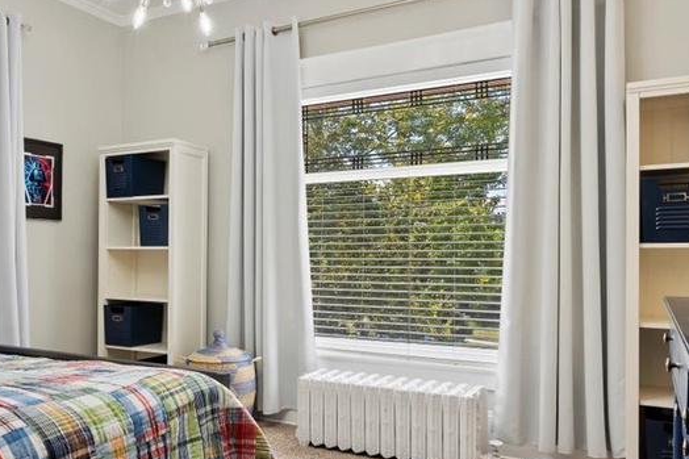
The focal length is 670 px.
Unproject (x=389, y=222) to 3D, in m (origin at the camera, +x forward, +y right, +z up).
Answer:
(3.96, 0.23, 0.03)

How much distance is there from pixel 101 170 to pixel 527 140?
2.50 metres

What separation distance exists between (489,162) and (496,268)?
1.85ft

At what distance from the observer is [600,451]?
3294 millimetres

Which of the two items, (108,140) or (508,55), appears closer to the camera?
(508,55)

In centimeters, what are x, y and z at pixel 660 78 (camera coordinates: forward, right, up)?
(333, 135, 66)

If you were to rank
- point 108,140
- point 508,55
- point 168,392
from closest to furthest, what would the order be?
point 168,392
point 508,55
point 108,140

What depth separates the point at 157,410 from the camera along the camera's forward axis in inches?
65.0

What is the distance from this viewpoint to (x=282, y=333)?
402cm

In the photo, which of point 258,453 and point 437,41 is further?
point 437,41

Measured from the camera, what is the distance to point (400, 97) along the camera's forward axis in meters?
3.95

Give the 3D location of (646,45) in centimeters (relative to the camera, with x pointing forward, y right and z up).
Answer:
(343, 133, 84)

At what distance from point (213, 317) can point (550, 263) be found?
2.03m

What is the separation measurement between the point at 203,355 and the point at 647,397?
215cm

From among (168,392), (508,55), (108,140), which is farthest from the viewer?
(108,140)

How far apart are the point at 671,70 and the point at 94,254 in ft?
11.0

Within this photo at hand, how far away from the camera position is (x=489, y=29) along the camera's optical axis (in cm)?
369

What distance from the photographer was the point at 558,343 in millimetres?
3390

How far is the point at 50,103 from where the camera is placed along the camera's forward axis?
3946 millimetres

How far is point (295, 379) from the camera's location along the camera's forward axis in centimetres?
399

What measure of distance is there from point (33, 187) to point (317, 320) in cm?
191

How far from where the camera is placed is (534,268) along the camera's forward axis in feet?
11.6
